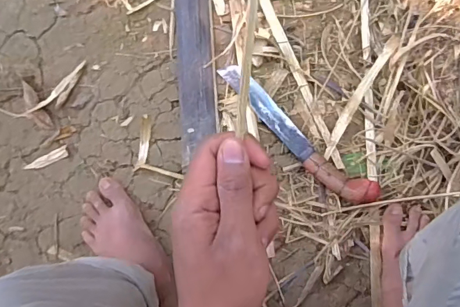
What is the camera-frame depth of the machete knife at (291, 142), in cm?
73.6
